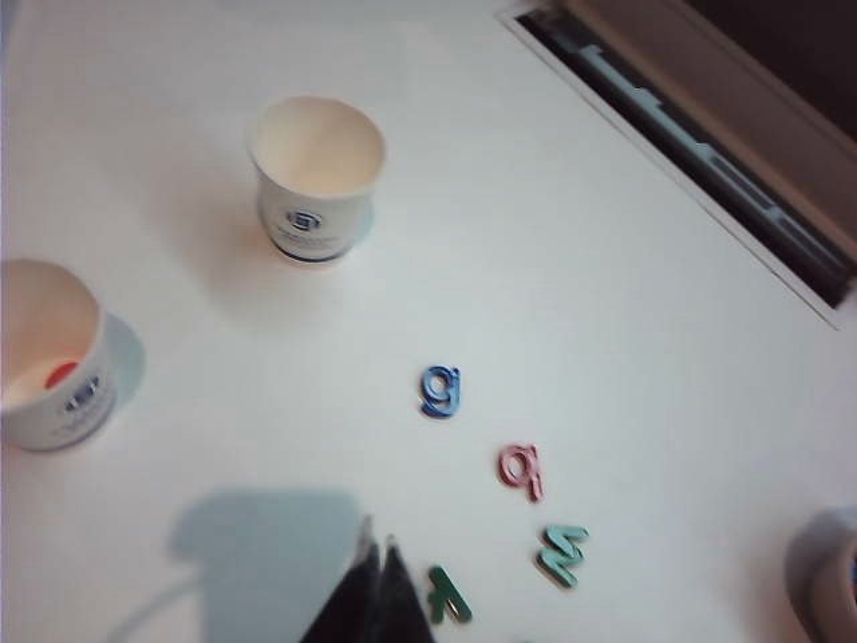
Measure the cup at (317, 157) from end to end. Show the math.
Physical size ≈ 9.3 cm
Opposite edges: (317, 97), (317, 261)
Size in pixels = 261 - 97 = 164 px
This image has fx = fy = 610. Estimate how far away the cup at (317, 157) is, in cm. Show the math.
Depth = focal length × physical size / size in pixels = 610 × 9.3 / 164 = 34.6 cm
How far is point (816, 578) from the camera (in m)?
0.356
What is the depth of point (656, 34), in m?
0.555
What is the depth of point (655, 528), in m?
0.355
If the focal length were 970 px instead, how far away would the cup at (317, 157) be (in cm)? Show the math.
Depth = focal length × physical size / size in pixels = 970 × 9.3 / 164 = 55.0 cm
